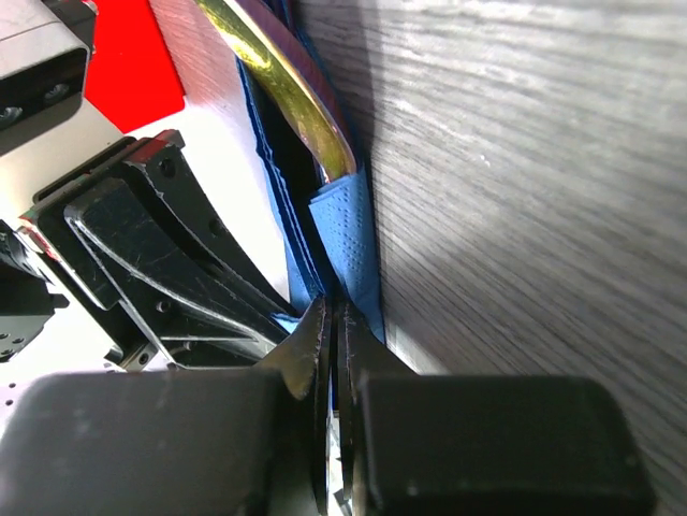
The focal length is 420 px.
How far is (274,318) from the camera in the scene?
0.609ft

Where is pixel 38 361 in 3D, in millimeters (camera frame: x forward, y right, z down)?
(751, -555, 188)

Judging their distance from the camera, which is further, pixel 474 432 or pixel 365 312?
pixel 365 312

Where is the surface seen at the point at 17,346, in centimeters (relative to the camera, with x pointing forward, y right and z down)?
(25.7, -20.2, 5.5)

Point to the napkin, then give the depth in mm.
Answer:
(349, 242), 114 mm

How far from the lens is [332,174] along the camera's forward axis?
107 mm

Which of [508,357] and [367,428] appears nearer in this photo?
[367,428]

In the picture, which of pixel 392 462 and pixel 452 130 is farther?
pixel 452 130

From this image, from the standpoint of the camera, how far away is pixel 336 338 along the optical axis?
11.3 centimetres

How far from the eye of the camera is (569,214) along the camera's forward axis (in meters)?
0.05

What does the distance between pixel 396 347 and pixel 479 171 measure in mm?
90

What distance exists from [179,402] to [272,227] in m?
0.24

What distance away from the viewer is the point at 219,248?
185mm

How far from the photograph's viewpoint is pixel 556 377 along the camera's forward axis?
3.5cm

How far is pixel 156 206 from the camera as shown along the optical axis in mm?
175

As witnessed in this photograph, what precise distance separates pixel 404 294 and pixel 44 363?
0.88m

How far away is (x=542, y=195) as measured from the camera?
57mm

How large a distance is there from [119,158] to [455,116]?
0.15 m
